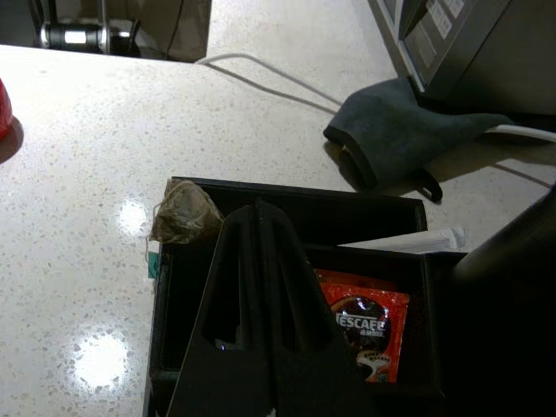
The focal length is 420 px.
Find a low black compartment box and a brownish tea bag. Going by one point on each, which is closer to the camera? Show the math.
Low black compartment box: at (297, 194), depth ≈ 26.0 cm
Brownish tea bag: at (185, 215), depth ≈ 22.9 cm
Comparison: 22.9 < 26.0
Answer: brownish tea bag
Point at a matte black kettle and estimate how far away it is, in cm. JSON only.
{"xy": [549, 272], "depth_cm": 18.5}
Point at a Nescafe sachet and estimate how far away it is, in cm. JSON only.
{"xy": [369, 324], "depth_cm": 25.8}
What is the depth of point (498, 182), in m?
0.42
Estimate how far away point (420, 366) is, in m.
0.23
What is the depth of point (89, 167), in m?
0.38
